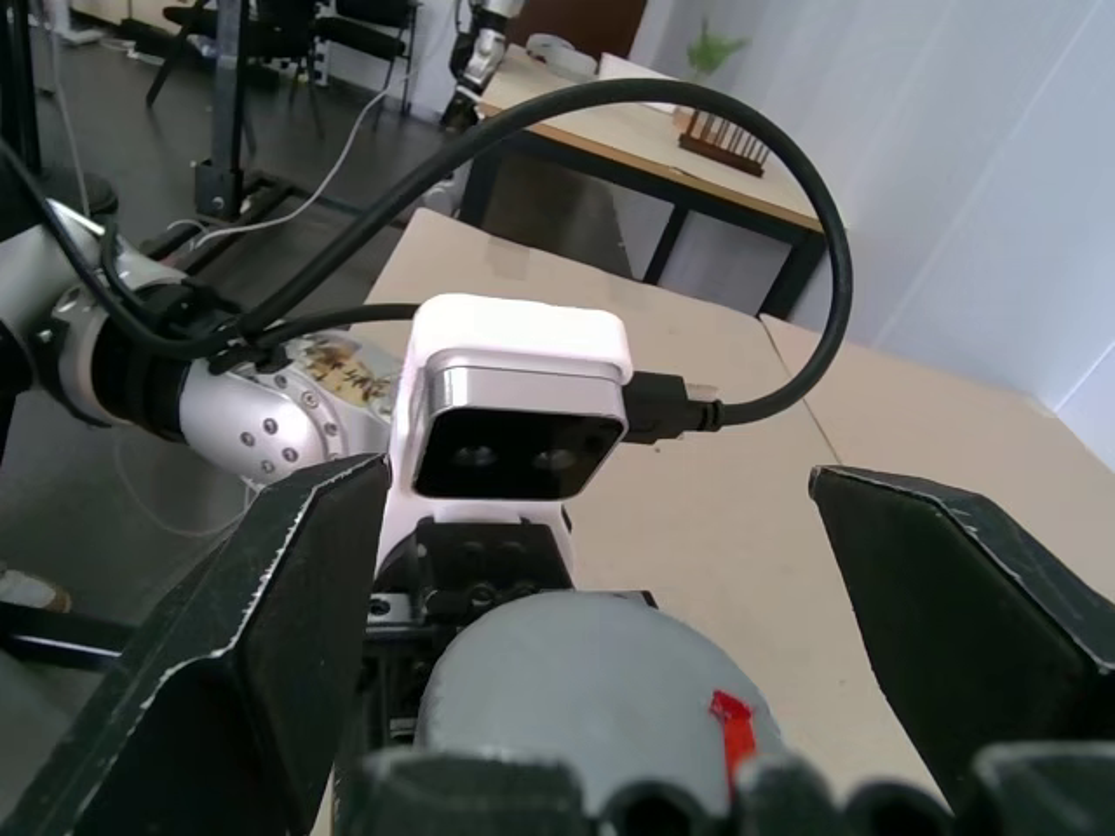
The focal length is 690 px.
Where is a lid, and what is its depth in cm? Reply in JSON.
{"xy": [582, 695], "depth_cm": 9.2}
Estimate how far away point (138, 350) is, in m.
0.241
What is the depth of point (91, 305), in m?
0.246
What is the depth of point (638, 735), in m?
0.088
